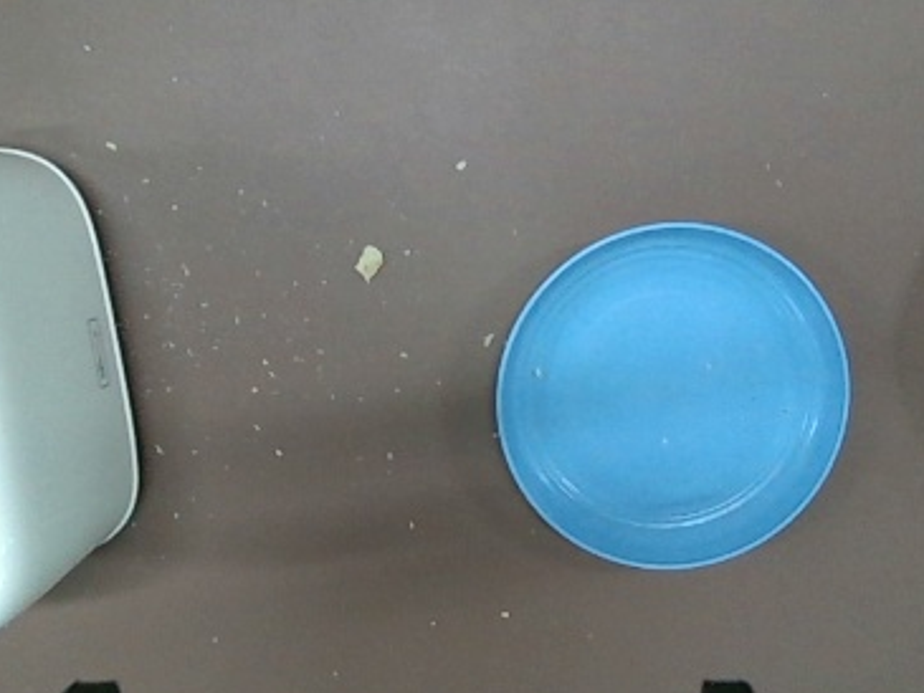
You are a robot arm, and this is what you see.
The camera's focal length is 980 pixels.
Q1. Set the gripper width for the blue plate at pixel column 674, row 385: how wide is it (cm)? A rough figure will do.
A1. roughly 20 centimetres

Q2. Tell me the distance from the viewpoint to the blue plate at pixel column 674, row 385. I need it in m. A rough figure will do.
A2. roughly 0.57 metres

